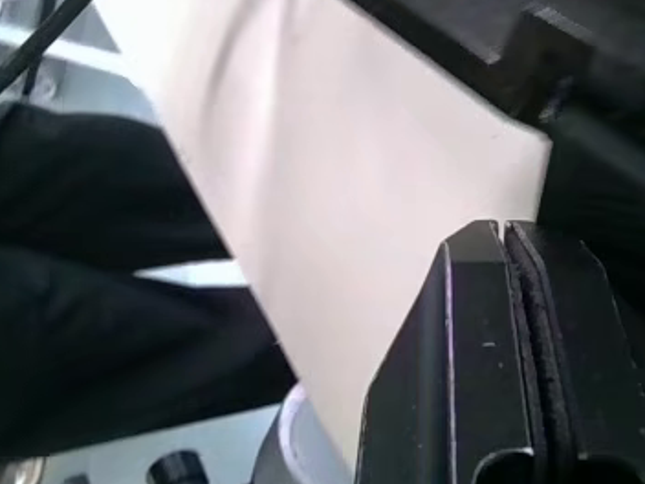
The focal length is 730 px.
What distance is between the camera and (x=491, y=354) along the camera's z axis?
0.212 ft

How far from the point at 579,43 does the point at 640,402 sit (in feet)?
0.12

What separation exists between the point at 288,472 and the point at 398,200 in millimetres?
237

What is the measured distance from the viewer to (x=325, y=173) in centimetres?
16.1

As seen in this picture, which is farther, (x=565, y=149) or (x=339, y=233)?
(x=339, y=233)

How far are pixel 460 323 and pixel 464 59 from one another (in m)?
0.03

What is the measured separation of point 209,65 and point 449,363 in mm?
160

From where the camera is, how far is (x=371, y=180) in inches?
5.84

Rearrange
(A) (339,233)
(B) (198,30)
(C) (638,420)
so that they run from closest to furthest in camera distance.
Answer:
(C) (638,420) < (A) (339,233) < (B) (198,30)

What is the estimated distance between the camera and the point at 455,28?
0.09 meters

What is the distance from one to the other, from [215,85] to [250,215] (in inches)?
1.71

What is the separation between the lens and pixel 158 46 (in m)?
0.23

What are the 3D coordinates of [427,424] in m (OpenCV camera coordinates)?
(0.009, 0.015, 0.061)

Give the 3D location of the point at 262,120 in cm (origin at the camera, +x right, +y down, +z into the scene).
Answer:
(-1.5, -3.1, 18.3)

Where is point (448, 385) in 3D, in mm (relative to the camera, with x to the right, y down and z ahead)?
(11, 12, 63)

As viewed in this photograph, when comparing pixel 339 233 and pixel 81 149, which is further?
pixel 81 149

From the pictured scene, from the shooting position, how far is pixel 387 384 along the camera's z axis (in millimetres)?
67

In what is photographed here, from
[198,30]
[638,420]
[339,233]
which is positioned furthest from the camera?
[198,30]

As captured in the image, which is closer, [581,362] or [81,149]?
[581,362]

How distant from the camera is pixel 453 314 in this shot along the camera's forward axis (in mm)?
69

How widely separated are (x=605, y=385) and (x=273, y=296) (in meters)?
0.12

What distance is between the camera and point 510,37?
0.254 ft

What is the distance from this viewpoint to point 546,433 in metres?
0.06
